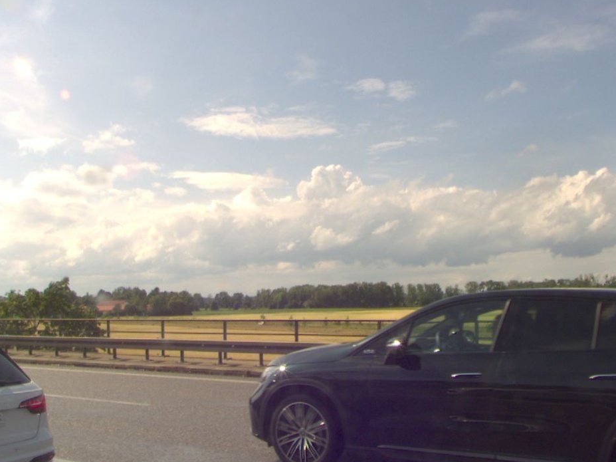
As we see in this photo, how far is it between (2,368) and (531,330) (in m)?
4.28

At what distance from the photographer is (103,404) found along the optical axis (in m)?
10.3

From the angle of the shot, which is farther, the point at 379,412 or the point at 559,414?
the point at 379,412

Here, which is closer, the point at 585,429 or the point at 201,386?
the point at 585,429

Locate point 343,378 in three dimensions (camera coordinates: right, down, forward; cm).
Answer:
(32, 129, 588)

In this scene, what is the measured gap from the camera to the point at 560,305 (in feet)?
17.6

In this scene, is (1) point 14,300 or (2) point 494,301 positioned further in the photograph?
(1) point 14,300

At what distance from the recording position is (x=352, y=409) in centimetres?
590

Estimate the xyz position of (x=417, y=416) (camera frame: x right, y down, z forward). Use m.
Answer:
(0.93, 1.51, 5.50)

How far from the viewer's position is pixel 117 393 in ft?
38.6

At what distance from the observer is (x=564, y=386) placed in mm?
4996

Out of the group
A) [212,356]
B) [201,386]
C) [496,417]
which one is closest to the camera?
[496,417]

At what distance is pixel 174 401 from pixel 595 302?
759 cm

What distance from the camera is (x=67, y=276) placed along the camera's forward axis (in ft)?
123

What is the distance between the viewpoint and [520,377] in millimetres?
5118

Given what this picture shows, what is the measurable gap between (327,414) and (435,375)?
3.52 ft

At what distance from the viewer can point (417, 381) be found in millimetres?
5510

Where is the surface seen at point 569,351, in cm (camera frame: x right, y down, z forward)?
(199, 89, 510)

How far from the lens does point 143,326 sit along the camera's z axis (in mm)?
19830

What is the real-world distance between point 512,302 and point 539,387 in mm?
718

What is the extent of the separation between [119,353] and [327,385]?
15.9 meters

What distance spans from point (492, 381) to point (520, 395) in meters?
0.24

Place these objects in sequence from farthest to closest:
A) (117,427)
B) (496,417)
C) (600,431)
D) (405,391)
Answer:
(117,427) → (405,391) → (496,417) → (600,431)
